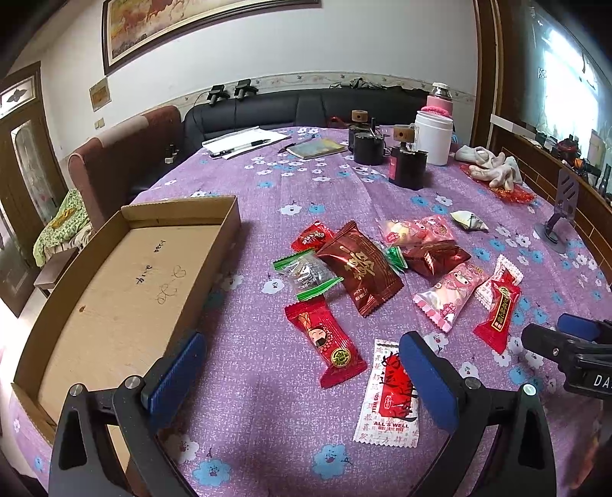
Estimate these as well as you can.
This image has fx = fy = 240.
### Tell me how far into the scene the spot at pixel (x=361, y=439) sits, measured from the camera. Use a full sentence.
Looking through the camera, the spot at pixel (x=361, y=439) is about 10.5 centimetres away.

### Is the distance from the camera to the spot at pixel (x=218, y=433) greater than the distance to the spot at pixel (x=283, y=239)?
no

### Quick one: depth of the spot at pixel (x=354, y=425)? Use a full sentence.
The z-distance from the camera to the spot at pixel (x=354, y=425) is 11.6 centimetres.

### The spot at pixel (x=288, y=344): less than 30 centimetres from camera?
yes

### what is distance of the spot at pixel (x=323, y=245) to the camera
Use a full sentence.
From the viewpoint of this photo, the spot at pixel (x=323, y=245) is 22.3 centimetres away.

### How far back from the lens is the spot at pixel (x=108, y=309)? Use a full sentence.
From the lens, the spot at pixel (x=108, y=309) is about 17.9 centimetres away.

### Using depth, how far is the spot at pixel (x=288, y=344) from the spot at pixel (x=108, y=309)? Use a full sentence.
From the spot at pixel (x=288, y=344) to the spot at pixel (x=108, y=309) it is 19.3 centimetres.

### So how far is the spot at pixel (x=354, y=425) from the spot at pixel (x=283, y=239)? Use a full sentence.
The spot at pixel (x=354, y=425) and the spot at pixel (x=283, y=239) sit about 18.8 centimetres from each other.

